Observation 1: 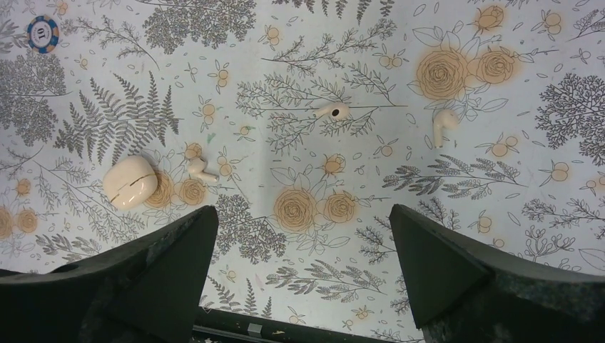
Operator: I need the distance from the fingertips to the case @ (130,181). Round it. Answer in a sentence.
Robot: The case @ (130,181) is 23 centimetres away.
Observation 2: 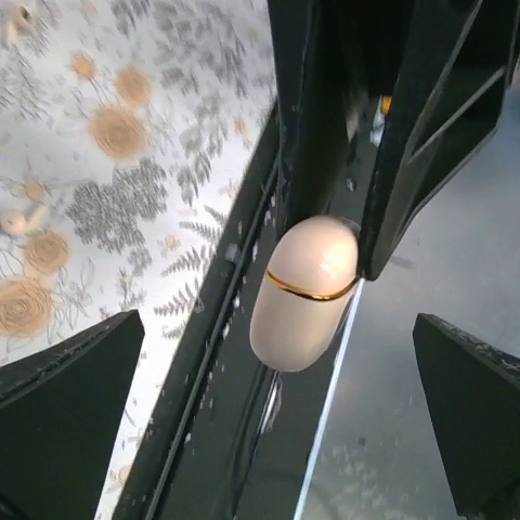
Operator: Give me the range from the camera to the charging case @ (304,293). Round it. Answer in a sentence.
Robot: It's roughly 12 centimetres from the lens.
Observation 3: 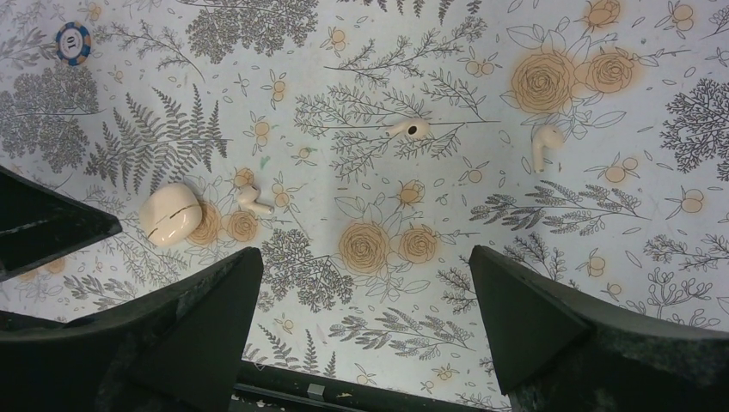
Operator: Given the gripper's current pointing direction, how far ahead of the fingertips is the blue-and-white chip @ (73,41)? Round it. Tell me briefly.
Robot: 27 centimetres in the pointing direction.
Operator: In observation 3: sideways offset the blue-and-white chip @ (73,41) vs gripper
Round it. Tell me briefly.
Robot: Maybe 28 centimetres to the left.
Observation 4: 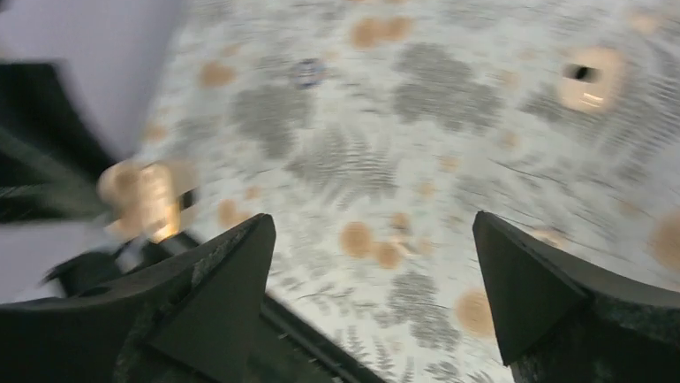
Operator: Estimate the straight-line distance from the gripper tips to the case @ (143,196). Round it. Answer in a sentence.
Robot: It measures 18 centimetres.
